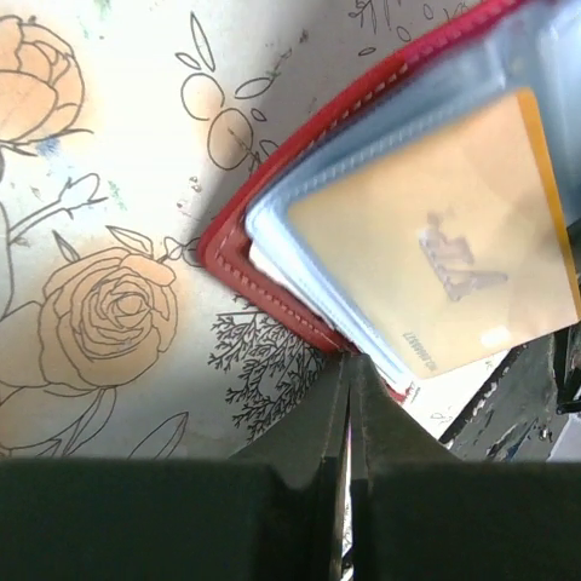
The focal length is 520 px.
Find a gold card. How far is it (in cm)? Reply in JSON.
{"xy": [432, 233], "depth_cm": 11.7}
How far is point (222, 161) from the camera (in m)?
0.107
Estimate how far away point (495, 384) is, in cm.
26.2
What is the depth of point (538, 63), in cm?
9.9
